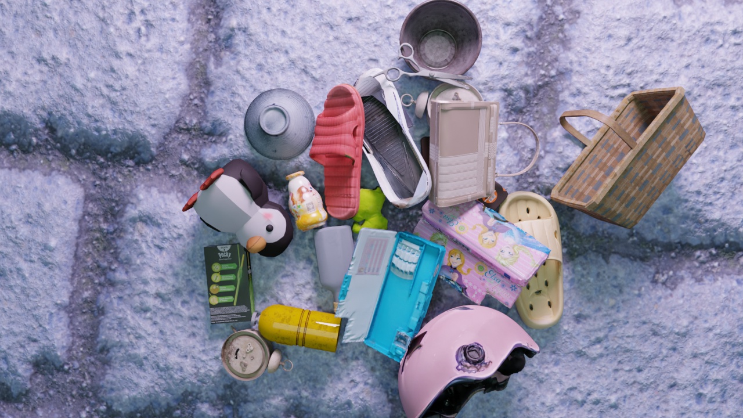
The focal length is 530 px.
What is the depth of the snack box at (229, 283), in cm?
101.9
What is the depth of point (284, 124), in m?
0.961
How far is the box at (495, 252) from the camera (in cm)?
94.4
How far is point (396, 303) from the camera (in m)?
0.928
